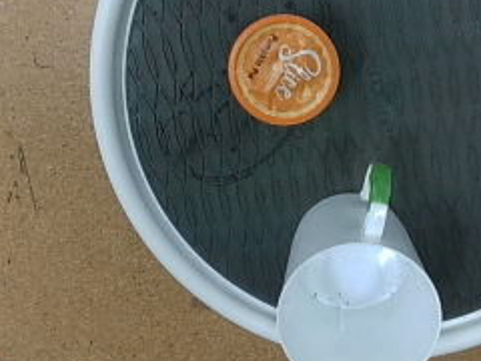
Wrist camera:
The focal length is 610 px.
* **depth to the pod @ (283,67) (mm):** 280
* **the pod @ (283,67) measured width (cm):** 5.0
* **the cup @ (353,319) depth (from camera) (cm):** 33.3
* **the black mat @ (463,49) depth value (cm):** 31.8
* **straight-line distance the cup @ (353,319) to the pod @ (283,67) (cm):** 14.5
